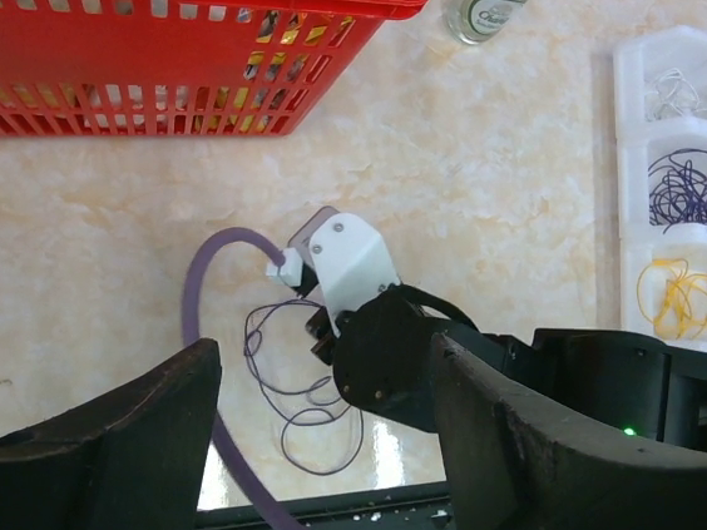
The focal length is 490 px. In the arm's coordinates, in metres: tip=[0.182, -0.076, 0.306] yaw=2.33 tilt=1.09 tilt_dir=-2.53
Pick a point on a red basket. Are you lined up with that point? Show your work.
Red basket: at (41, 59)
Going straight down, the gripper lands at: (235, 373)
Offset right in the image ≈ -0.136 m
Offset up in the image ≈ 0.181 m
Image right, in the arm's axes = (cos(yaw), sin(yaw)) = (cos(2.33), sin(2.33)) = (-0.688, 0.725)
Image up, in the arm's axes = (-sin(yaw), cos(yaw)) = (-0.725, -0.688)
Move = offset right * image right + offset up * image up = -0.136 * (-0.688, 0.725) + 0.181 * (-0.725, -0.688) = (-0.038, -0.223) m
New position = tip + move = (0.182, -0.076) + (-0.038, -0.223) = (0.144, -0.299) m
Distance to move = sqrt((-0.038)^2 + (-0.223)^2) = 0.226 m
Lined up (within 0.02 m)? 0.226 >= 0.02, so no
